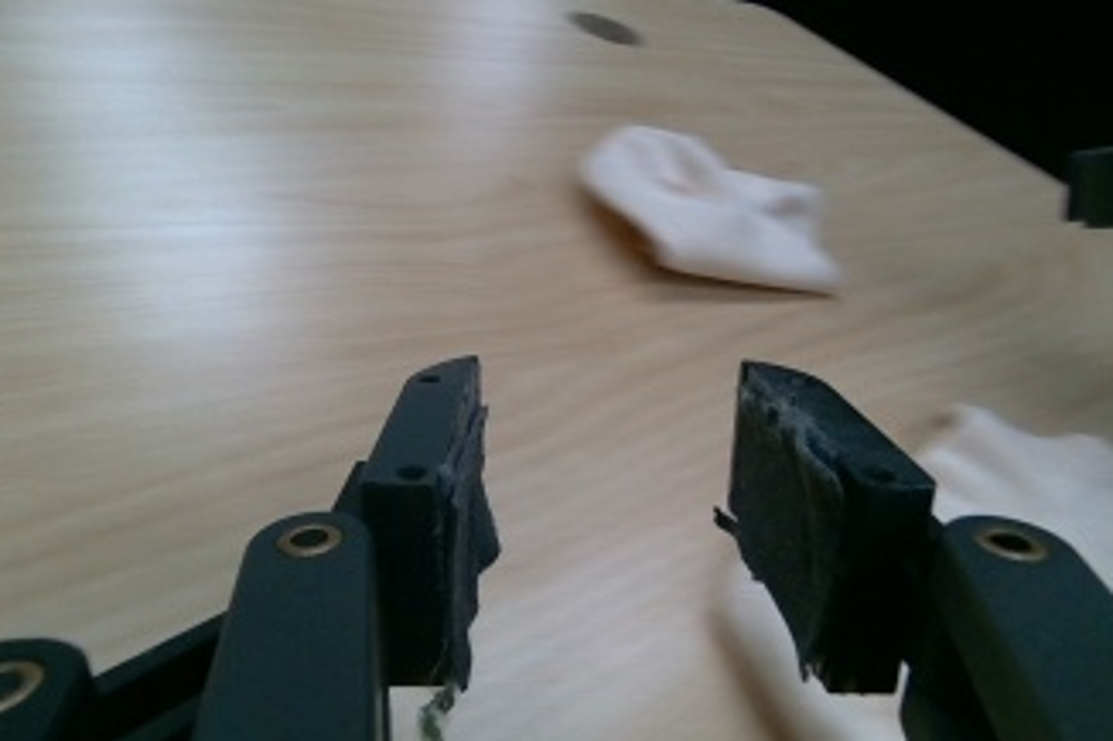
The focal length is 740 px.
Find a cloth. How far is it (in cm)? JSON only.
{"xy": [725, 220], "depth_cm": 26.0}
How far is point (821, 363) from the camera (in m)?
0.252
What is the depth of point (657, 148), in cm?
28.9
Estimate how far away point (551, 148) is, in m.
0.310
